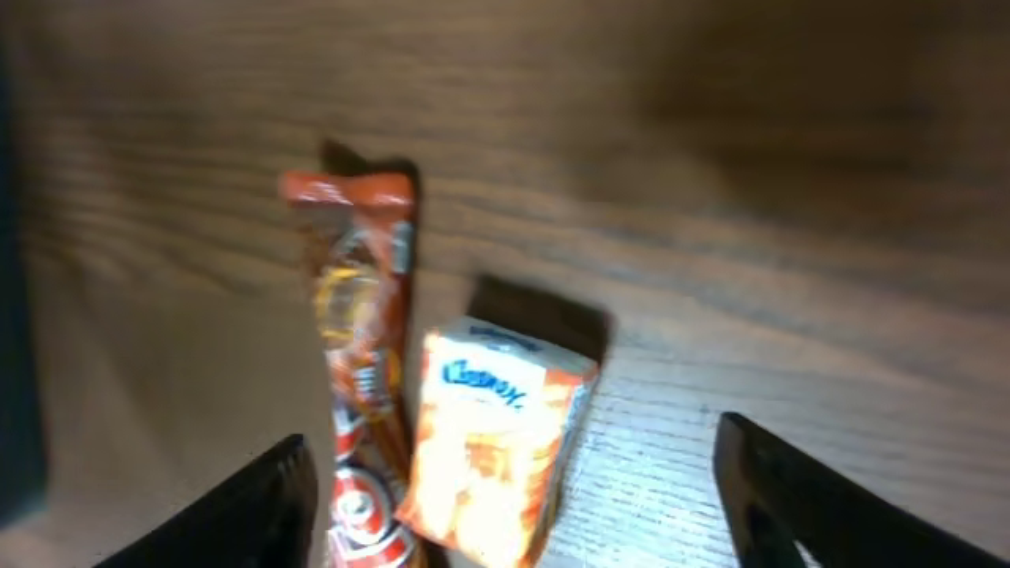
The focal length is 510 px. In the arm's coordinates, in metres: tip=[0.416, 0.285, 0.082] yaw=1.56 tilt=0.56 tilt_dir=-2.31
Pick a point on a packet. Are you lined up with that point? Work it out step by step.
Packet: at (507, 384)
Going straight down, the gripper lands at: (589, 388)
Gap right in the image ≈ -0.023 m
Gap up in the image ≈ 0.001 m
Image right, in the arm's axes = (cos(yaw), sin(yaw)) = (cos(1.56), sin(1.56)) = (0.011, 1.000)
Image up, in the arm's axes = (-sin(yaw), cos(yaw)) = (-1.000, 0.011)
Move = gap right * image right + gap up * image up = -0.023 * (0.011, 1.000) + 0.001 * (-1.000, 0.011) = (-0.001, -0.023) m
Target = tip + move = (0.416, 0.285) + (-0.001, -0.023) = (0.415, 0.262) m
Length of the move = sqrt((-0.001)^2 + (-0.023)^2) = 0.023 m
Lined up (within 0.02 m)? 0.023 >= 0.02, so no
